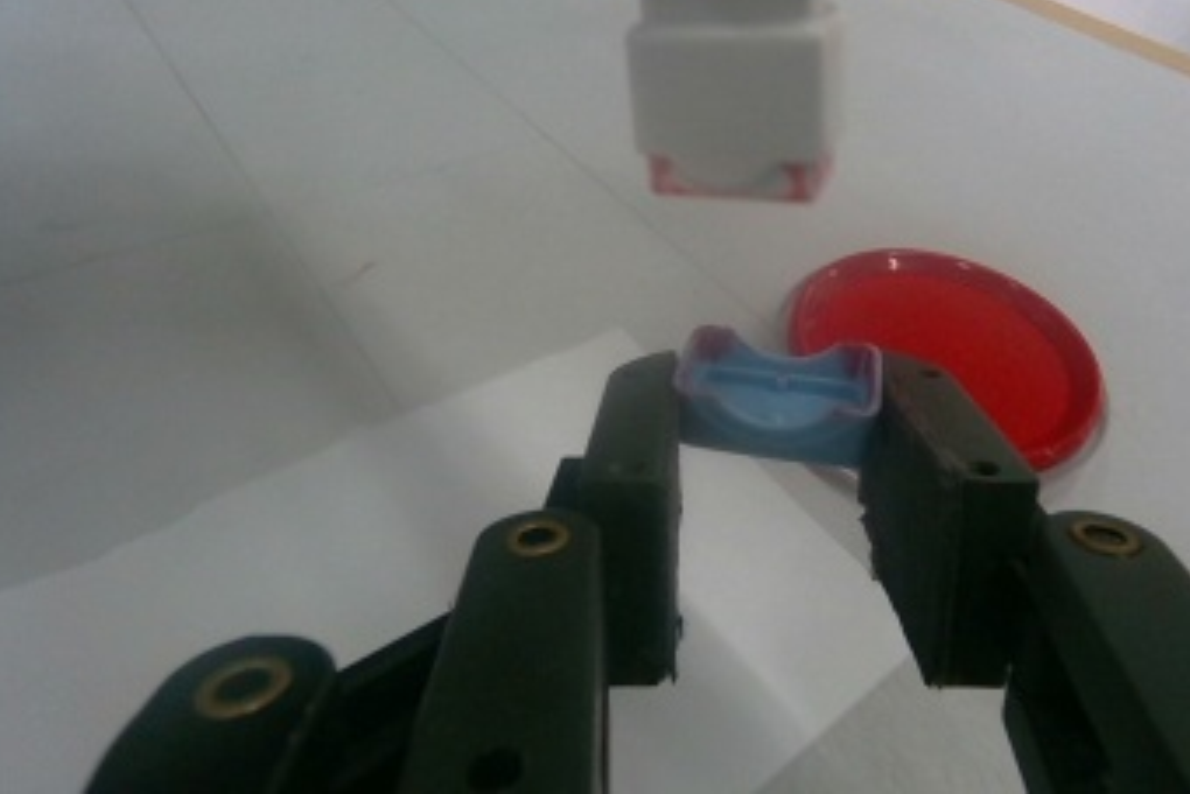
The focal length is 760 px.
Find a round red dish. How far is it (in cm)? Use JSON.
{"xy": [932, 306], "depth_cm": 19.6}
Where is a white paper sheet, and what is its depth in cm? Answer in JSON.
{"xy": [323, 554], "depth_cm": 14.4}
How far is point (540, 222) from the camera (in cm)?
22.7
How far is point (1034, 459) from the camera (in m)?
0.16
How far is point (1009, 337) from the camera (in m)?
0.19
